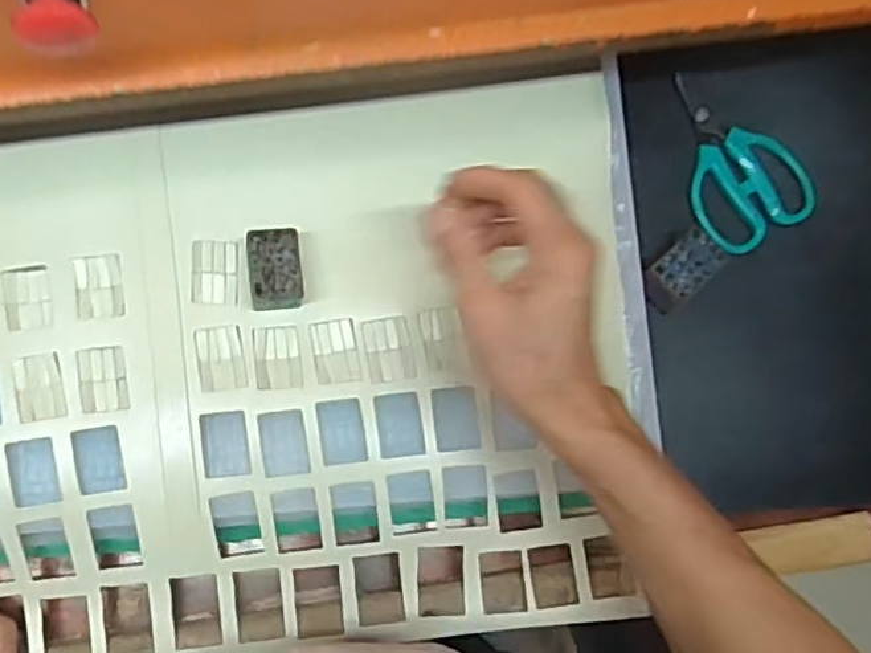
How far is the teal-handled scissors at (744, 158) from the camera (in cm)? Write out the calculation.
Edges: (672, 77), (812, 215)
Physical span across the line of sight: about 14.8 cm
Span in the image = sqrt((812 - 672)^2 + (215 - 77)^2) = 197 px
Focal length: about 790 px
Distance from the camera = focal length * physical span / span in the image = 790 * 14.8 / 197 = 59.4 cm
